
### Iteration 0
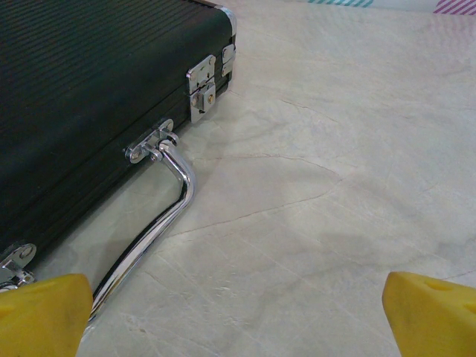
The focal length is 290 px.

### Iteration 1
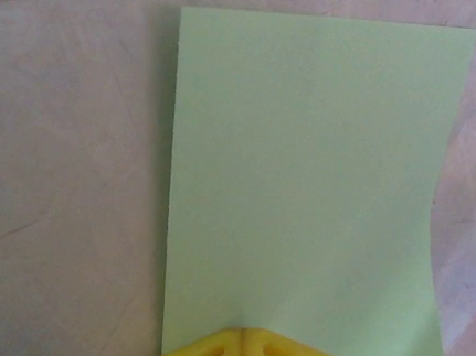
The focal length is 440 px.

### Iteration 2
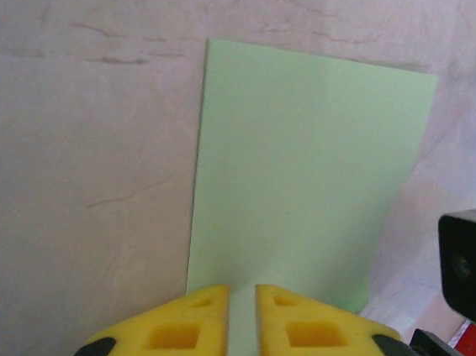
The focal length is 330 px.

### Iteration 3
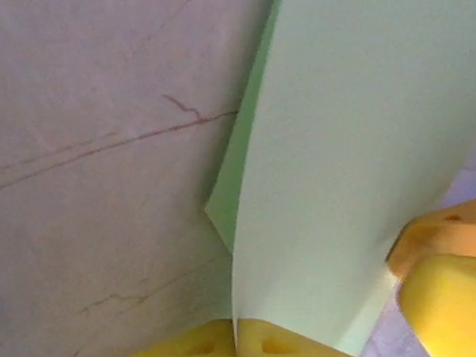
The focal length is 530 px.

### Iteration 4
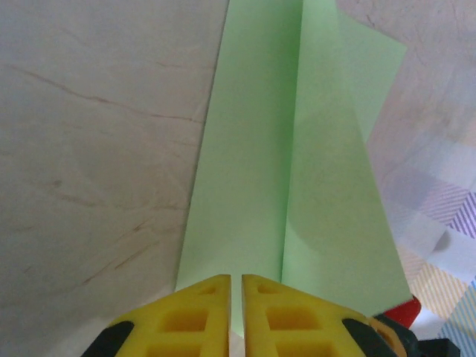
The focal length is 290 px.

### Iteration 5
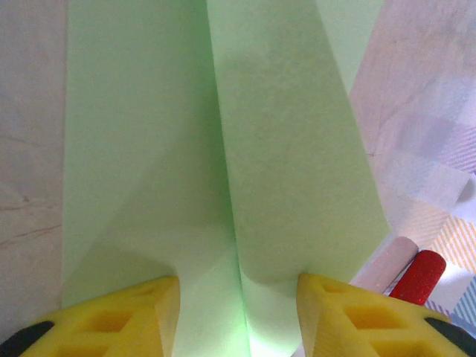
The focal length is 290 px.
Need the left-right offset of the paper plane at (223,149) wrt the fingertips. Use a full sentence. The lateral shift required before the jaws line up with the paper plane at (223,149) is 4 mm left.
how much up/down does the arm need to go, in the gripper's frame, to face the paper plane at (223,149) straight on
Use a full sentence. In gripper coordinates, the vertical delta from the gripper's pointing axis to the paper plane at (223,149) is 44 mm up.
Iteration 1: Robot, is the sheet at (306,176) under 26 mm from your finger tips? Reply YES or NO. NO
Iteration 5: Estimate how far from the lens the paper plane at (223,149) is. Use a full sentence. The paper plane at (223,149) lies at roughly 83 mm from the camera.
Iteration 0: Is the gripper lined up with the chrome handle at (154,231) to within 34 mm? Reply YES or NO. NO
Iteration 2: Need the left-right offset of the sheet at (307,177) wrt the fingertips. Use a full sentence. Compared with the fingertips, the sheet at (307,177) sits off to the side by 21 mm right.
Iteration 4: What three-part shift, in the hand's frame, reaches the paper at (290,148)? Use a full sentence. The gripper-frame move from the fingertips to the paper at (290,148) is 21 mm right, 34 mm up and 36 mm forward.
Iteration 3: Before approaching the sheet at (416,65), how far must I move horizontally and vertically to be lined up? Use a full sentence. Aiming the tool tip at the sheet at (416,65) without moving forward requires 34 mm right and 43 mm up.
